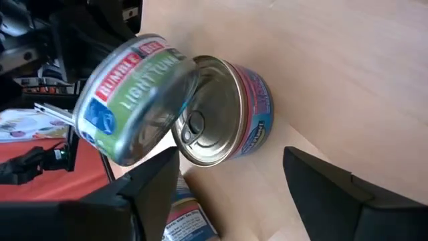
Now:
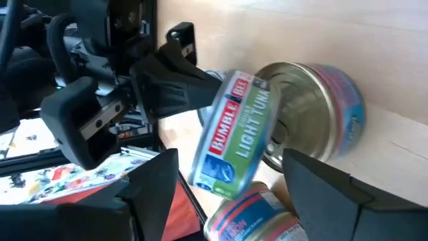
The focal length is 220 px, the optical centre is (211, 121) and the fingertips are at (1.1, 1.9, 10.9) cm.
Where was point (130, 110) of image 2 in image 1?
[48, 62]
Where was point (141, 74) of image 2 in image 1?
[67, 26]
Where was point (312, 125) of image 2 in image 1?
[225, 122]
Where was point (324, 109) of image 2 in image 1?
[237, 108]
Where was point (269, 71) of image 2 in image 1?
[200, 61]
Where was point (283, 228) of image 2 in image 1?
[183, 212]
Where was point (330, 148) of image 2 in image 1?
[234, 146]
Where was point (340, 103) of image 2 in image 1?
[250, 106]
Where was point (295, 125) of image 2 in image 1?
[211, 119]
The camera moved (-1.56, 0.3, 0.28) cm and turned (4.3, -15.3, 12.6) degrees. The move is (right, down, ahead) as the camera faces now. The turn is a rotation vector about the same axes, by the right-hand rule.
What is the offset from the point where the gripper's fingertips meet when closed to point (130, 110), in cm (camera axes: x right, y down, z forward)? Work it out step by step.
Match in image 1: (48, 62)
Lens distortion: too large to triangulate
Estimated depth ≈ 19.5 cm
Right of the camera = (x - centre x) * depth / focal length = (130 - 211) * 19.5 / 220 = -7.2 cm
Down from the camera = (y - centre y) * depth / focal length = (110 - 121) * 19.5 / 220 = -1.0 cm
Offset = (right, down, depth) - fingertips = (-7.2, -1.0, 19.5) - (1.1, 1.9, 10.9) = (-8.3, -2.9, 8.6) cm
Between the fingers? no
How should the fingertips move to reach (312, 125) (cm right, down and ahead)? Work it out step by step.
Match in image 1: (225, 122)
Lens distortion: small
Without the rotation = (225, 122) rotated by (-4.3, 15.3, -12.6) degrees = (288, 129)
Parallax in x = 288 - 312 = -24 px
Pixels from centre = 288 - 211 = 77 px
Depth = (focal length * move right - pixels from centre * move ahead) / parallax = (220 * (-1.56) - 77 * 0.28) / (-24) = (-343.2 - 21.56) / (-24) = -364.76 / (-24) = 15.2 cm
Right of the camera = (x - centre x) * depth / focal length = (312 - 211) * 15.2 / 220 = 7.0 cm
Down from the camera = (y - centre y) * depth / focal length = (125 - 121) * 15.2 / 220 = 0.3 cm
Offset = (right, down, depth) - fingertips = (7.0, 0.3, 15.2) - (1.1, 1.9, 10.9) = (5.9, -1.6, 4.3) cm
Between the fingers? no
